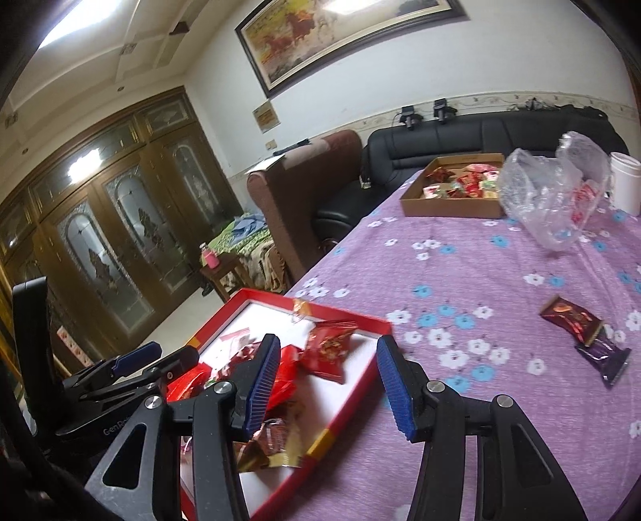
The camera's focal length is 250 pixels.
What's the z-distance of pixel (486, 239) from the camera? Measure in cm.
approx. 31cm
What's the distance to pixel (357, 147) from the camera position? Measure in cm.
approx. 170cm
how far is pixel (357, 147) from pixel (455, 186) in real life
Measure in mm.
approx. 1478mm
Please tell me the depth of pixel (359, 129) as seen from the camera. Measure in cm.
approx. 169cm
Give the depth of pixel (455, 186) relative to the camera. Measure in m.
approx. 0.45m
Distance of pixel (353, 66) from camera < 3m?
yes
